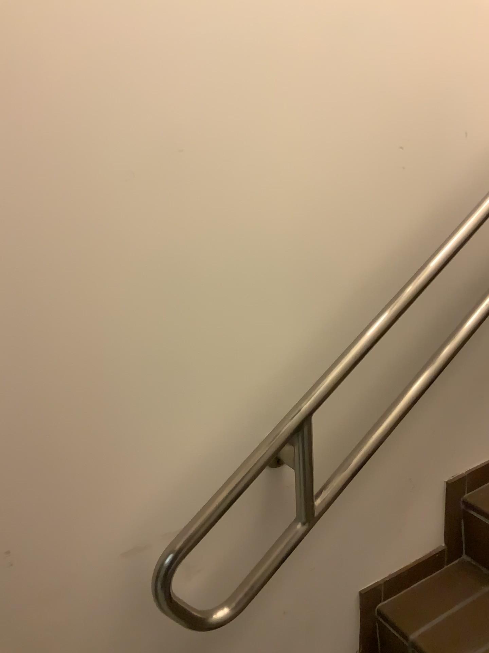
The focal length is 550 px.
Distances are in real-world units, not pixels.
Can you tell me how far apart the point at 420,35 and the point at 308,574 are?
1.08m

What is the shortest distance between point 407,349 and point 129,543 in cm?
67

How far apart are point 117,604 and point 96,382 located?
15.7 inches

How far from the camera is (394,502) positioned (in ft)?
4.04

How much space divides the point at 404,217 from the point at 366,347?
27 cm

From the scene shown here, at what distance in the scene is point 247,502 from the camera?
3.35 feet

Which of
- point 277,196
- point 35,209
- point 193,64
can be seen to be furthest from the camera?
point 277,196

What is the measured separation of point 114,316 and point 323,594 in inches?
31.1

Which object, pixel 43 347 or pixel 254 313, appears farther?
pixel 254 313

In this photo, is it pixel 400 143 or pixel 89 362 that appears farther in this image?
pixel 400 143

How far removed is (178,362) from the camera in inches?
35.0

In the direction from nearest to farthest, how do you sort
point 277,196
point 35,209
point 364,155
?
point 35,209 → point 277,196 → point 364,155

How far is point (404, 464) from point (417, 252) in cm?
48

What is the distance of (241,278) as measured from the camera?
3.01 ft

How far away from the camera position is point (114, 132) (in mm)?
761

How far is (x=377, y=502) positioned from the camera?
1.20m

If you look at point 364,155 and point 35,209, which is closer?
point 35,209

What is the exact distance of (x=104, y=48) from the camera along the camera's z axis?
73 cm

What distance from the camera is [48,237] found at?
74 centimetres

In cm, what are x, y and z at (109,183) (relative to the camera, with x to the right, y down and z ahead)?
(-19, -19, 77)

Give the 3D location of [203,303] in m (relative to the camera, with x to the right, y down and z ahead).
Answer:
(-0.06, -0.03, 0.89)

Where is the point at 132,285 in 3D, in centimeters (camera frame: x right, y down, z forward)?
(-17, -5, 82)

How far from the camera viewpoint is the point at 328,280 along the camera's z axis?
101 cm
